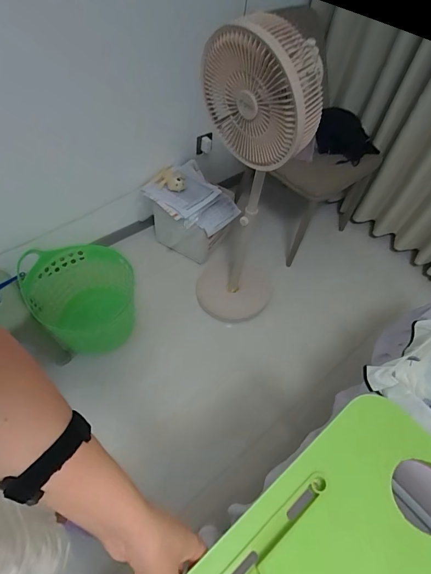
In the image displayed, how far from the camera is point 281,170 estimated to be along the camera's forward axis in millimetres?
1340

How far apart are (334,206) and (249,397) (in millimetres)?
1146

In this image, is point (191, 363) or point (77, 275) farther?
point (191, 363)

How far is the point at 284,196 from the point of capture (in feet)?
4.92

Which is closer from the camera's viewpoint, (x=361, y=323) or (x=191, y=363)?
(x=361, y=323)

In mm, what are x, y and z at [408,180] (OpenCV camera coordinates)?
(916, -505, 1627)

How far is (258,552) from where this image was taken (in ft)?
1.29

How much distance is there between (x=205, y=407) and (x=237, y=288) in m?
0.50

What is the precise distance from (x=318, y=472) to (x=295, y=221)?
133.8cm

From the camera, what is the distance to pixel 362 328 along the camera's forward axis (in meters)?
1.25

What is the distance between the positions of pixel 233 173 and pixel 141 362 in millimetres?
1023

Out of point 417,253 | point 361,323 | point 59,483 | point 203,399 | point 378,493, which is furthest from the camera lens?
point 417,253

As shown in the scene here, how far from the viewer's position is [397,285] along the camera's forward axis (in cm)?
178.0

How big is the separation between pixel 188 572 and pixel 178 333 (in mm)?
1121

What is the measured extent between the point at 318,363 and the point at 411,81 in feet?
4.26

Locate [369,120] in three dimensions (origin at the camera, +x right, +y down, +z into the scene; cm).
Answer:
(73.8, -79.6, 164.1)

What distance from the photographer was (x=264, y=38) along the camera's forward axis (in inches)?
26.55

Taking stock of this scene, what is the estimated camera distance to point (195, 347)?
4.789ft

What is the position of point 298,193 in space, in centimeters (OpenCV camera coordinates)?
(34.1, -38.4, 141.0)

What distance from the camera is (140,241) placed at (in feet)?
5.04

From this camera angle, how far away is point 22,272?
1055mm

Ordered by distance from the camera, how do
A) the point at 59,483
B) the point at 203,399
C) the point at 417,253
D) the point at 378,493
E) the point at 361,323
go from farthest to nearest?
the point at 417,253, the point at 203,399, the point at 361,323, the point at 378,493, the point at 59,483

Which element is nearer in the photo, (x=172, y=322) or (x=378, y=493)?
(x=378, y=493)
